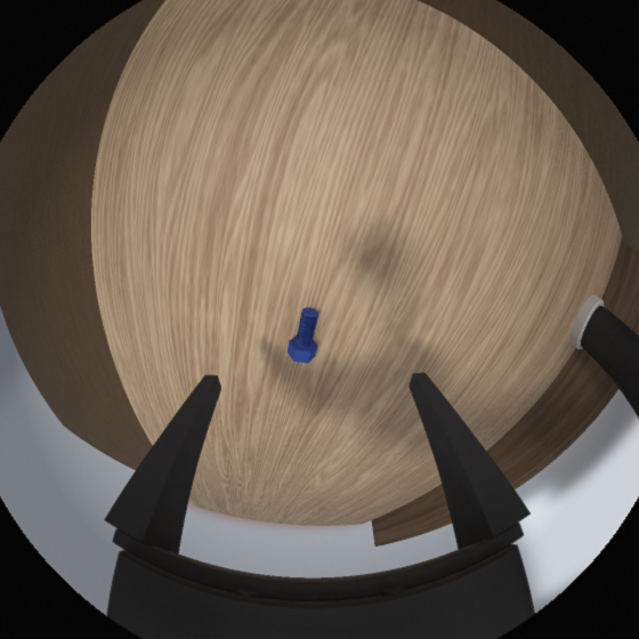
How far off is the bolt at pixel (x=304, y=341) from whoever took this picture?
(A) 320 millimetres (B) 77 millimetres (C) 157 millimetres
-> (C) 157 millimetres
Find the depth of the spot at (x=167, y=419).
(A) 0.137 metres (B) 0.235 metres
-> (B) 0.235 metres
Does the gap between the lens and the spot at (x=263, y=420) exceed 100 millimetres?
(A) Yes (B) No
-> (A) Yes
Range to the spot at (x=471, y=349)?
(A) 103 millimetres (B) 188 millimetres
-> (B) 188 millimetres
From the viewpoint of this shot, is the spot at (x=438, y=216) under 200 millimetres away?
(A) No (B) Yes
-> (B) Yes
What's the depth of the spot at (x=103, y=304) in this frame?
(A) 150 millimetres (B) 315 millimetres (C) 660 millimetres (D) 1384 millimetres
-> (A) 150 millimetres
